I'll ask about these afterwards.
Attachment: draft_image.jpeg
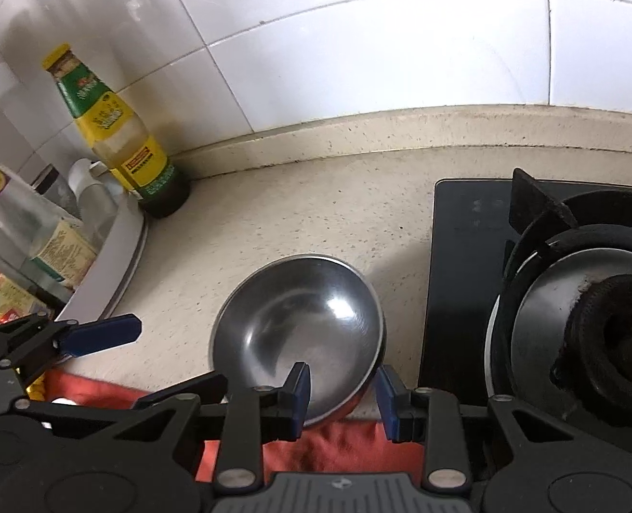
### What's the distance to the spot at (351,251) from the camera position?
30.2 centimetres

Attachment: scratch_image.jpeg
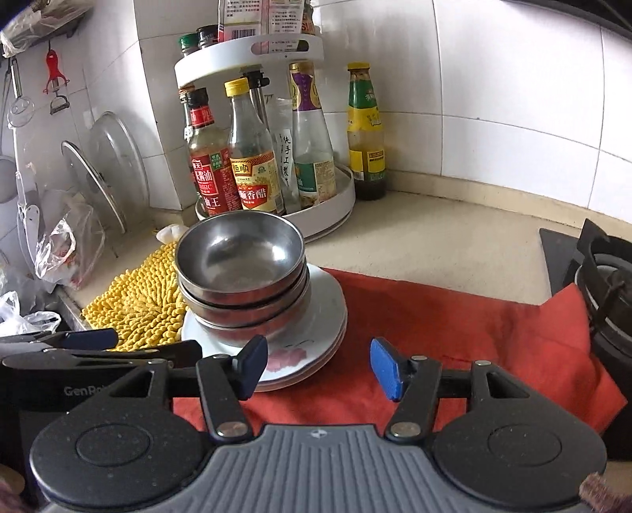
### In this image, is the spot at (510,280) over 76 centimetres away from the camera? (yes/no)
No

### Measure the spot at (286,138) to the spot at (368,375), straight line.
41.2 centimetres

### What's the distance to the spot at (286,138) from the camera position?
47.9 centimetres

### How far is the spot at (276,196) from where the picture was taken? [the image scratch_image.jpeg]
41.3 centimetres

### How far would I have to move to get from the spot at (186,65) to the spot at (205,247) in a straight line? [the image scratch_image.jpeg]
28.4 centimetres

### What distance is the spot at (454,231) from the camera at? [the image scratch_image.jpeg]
43.8 centimetres

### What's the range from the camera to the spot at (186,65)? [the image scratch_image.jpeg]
30.7 centimetres

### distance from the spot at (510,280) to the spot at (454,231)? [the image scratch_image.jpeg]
13.7 centimetres

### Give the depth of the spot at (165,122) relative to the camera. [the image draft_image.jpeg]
41.3 centimetres

